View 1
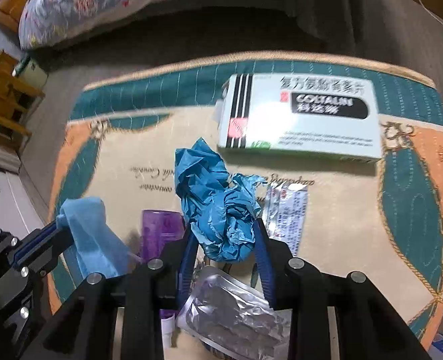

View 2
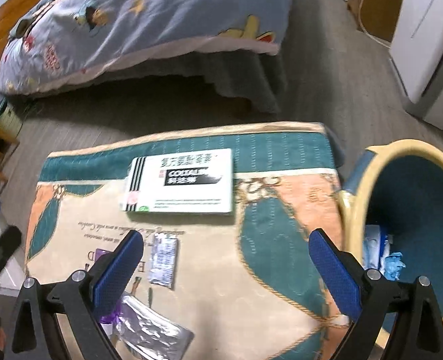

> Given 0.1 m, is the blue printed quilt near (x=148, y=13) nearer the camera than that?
No.
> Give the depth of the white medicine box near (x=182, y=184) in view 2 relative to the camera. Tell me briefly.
Estimated at 0.217 m.
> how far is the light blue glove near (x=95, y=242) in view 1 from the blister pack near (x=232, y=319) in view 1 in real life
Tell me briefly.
Just about 0.114 m.
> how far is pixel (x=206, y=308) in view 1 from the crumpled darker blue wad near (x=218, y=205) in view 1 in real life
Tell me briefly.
Approximately 0.096 m.
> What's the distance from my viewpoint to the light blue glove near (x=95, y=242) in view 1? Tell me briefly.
Roughly 0.110 m from the viewpoint.
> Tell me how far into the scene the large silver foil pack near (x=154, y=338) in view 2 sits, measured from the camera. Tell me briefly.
Its depth is about 0.162 m.
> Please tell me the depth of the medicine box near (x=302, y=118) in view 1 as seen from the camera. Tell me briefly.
Close to 0.139 m.
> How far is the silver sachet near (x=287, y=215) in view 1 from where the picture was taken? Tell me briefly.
The camera is 0.141 m from the silver sachet near (x=287, y=215) in view 1.
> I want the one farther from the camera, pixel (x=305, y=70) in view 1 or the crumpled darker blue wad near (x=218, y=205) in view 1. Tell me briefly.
Pixel (x=305, y=70) in view 1 is the more distant one.
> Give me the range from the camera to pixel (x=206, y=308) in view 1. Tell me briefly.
0.143 m.
